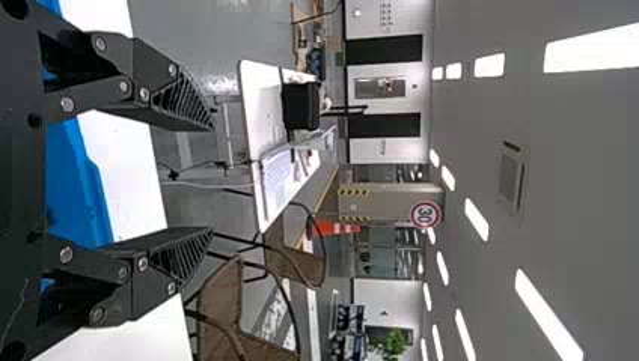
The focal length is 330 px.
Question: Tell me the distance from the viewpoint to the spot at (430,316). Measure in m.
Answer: about 9.033 m

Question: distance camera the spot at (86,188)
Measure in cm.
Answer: about 32.5 cm

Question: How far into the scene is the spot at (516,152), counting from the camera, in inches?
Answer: about 143.9 in

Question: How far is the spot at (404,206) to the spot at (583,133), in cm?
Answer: about 527.4 cm

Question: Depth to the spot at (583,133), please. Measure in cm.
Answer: about 250.3 cm

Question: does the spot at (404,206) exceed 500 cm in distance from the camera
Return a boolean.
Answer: true

